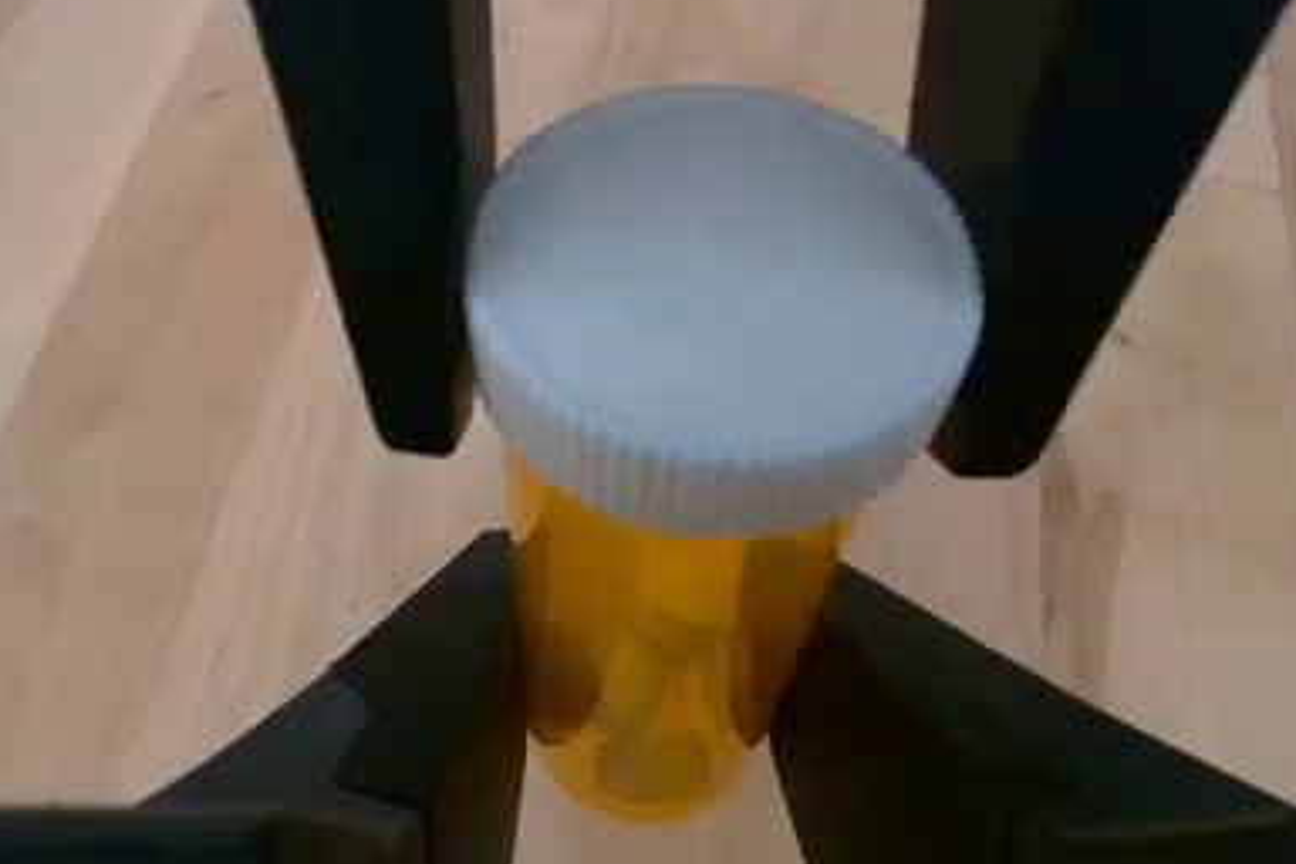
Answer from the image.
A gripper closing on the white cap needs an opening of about 2.5 cm.
